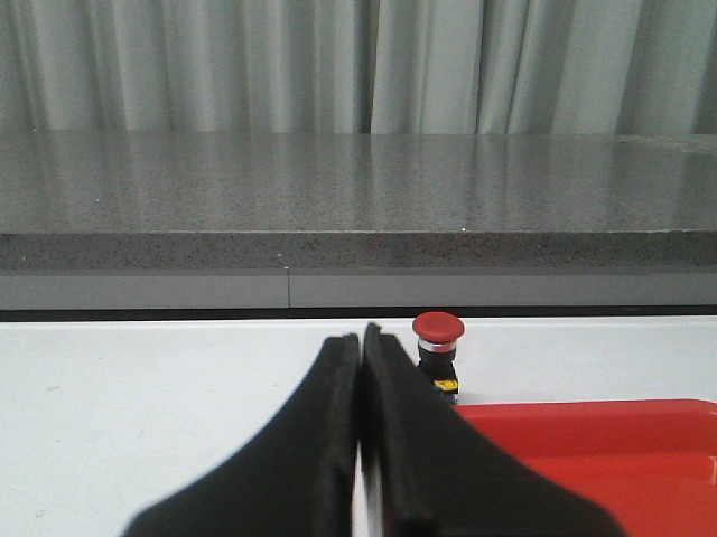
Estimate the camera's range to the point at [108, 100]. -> approx. 42.6 in
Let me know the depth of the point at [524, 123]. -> approx. 42.5 in
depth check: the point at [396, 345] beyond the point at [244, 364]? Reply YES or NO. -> NO
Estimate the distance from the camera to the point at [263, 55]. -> approx. 40.2 in
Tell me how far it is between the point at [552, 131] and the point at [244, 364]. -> approx. 32.5 in
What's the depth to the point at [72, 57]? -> approx. 40.6 in
